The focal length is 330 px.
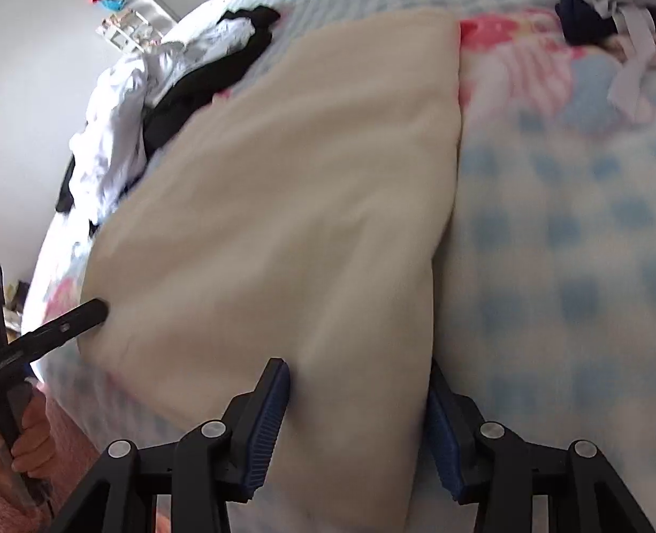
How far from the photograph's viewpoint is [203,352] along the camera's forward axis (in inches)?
6.07

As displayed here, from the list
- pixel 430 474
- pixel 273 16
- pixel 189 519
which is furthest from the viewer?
pixel 273 16

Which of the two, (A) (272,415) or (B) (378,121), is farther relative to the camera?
(B) (378,121)

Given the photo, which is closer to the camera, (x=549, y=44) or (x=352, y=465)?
(x=352, y=465)

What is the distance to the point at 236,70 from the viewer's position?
14.83 inches

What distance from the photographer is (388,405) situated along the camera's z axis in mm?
100

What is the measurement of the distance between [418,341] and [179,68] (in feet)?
1.812

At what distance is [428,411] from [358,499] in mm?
44

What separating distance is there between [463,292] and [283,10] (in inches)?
24.59

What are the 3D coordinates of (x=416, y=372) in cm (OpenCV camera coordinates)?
(2.9, 3.4, 10.1)

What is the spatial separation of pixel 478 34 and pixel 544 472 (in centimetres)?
26.3

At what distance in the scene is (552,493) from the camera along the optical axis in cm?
5.5

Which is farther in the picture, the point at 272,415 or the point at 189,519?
the point at 272,415

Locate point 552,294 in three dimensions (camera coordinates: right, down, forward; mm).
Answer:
(76, 9, 93)

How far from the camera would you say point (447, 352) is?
0.358 feet

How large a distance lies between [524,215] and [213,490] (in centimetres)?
13.4

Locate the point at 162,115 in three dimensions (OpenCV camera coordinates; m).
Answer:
(-0.228, -0.208, 0.376)

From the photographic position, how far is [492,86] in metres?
0.150

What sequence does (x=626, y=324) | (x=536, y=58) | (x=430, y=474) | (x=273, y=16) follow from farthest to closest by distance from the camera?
(x=273, y=16) → (x=536, y=58) → (x=430, y=474) → (x=626, y=324)

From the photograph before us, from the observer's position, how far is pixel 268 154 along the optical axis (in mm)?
188

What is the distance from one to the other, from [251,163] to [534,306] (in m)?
0.169

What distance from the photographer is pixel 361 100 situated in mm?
174

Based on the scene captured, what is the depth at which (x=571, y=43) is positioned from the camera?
13.7 cm
